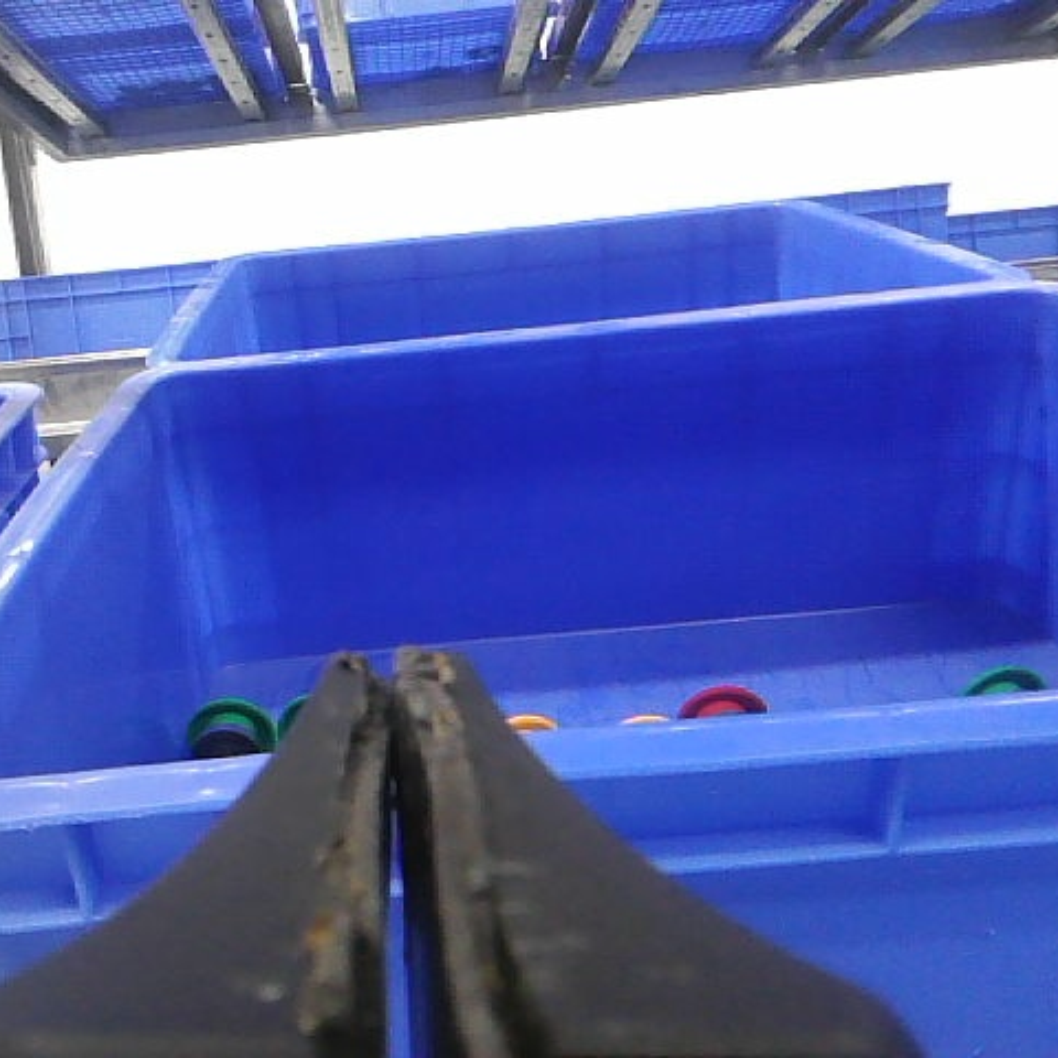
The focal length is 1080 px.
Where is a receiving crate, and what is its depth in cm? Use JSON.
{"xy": [785, 252], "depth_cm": 77.8}
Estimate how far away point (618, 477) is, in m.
0.517
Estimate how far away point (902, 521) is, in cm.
52.8
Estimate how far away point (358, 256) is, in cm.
80.4
